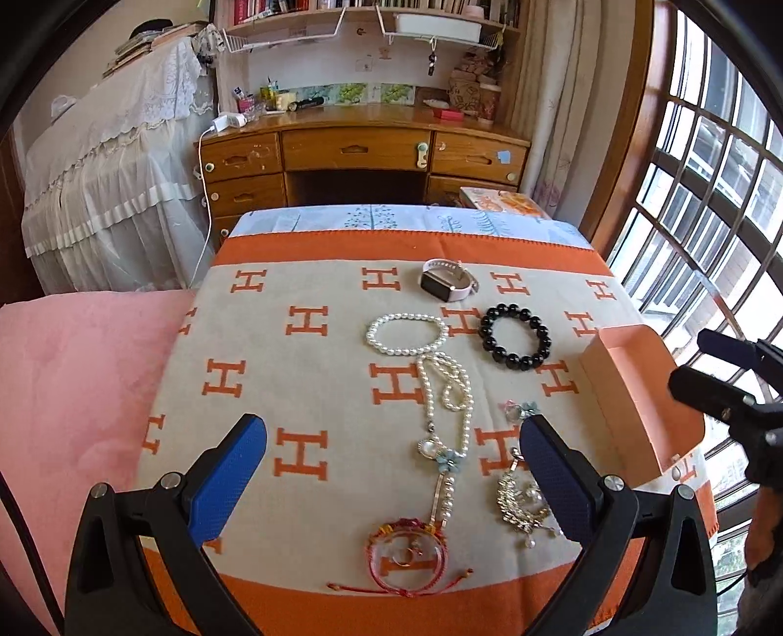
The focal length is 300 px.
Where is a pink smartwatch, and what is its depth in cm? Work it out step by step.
Position in the image: (444, 279)
Edge pixels: (421, 275), (478, 287)
Span in pixels = √((478 − 421)² + (287 − 275)²) = 58 px
True span ≈ 7.1 cm
Distance from the camera = focal length × true span / span in pixels = 300 × 7.1 / 58 = 36.7 cm
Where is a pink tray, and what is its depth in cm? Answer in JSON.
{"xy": [626, 363], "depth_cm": 29.8}
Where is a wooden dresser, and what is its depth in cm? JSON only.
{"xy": [379, 153], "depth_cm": 86.1}
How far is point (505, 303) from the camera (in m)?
0.357
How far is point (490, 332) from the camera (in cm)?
31.3
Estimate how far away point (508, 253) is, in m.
0.427
